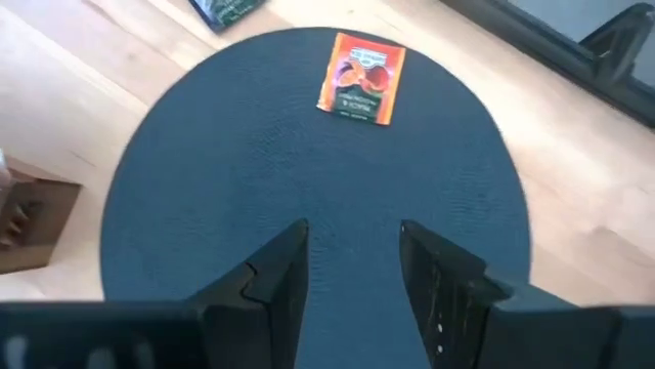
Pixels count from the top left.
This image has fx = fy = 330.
how far away is the orange sachet at pixel 364,67 from the camera in this shot
Approx. 30.7 cm.
In order to align with the orange sachet at pixel 364,67, should the arm translate left or right?
Right.
To point my fingers straight at the orange sachet at pixel 364,67, up or down in my image?
Up.
